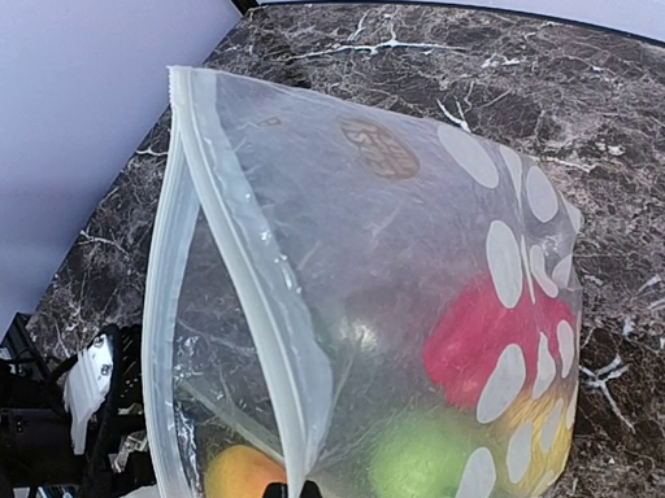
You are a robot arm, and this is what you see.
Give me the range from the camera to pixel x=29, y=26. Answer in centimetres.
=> ~50.7 centimetres
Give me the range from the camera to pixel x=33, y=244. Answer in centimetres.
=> ~62.1 centimetres
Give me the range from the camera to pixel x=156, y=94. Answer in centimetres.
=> ~72.4 centimetres
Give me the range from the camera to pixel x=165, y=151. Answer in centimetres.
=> ~63.5 centimetres
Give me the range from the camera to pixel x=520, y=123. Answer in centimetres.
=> ~40.3 centimetres
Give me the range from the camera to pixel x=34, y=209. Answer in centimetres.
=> ~60.8 centimetres
